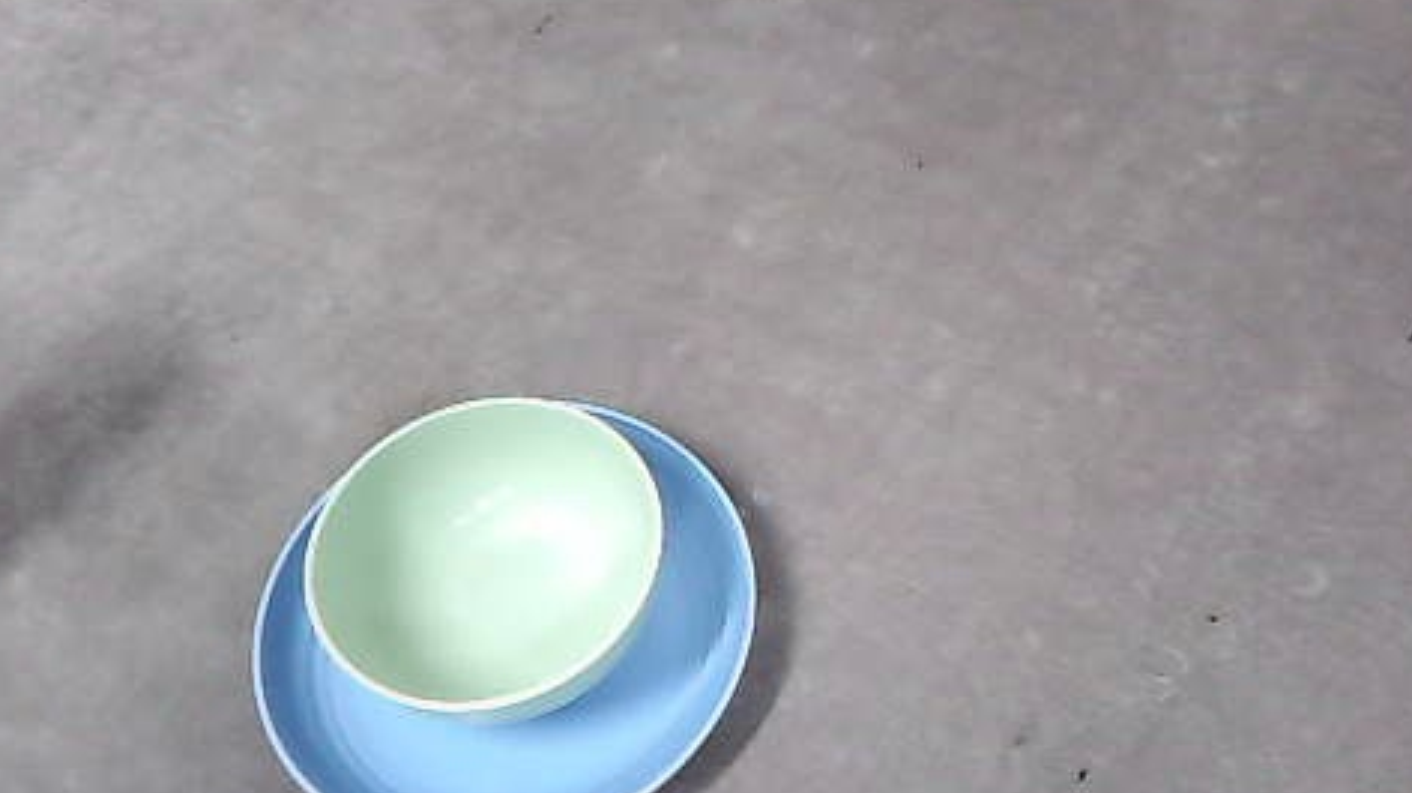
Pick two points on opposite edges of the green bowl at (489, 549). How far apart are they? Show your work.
True size ~ 12.8 cm
Edges: (411, 704), (561, 404)
Apparent size = sqrt((561 - 411)**2 + (704 - 404)**2) = 335 px
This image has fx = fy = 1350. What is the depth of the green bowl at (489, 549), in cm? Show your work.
Distance = focal length * true size / apparent size = 1350 * 12.8 / 335 = 51.6 cm
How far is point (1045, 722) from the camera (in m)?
0.49
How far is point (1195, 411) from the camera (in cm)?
54.4
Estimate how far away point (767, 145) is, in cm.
64.9
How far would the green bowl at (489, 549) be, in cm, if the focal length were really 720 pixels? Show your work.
Distance = focal length * true size / apparent size = 720 * 12.8 / 335 = 27.5 cm
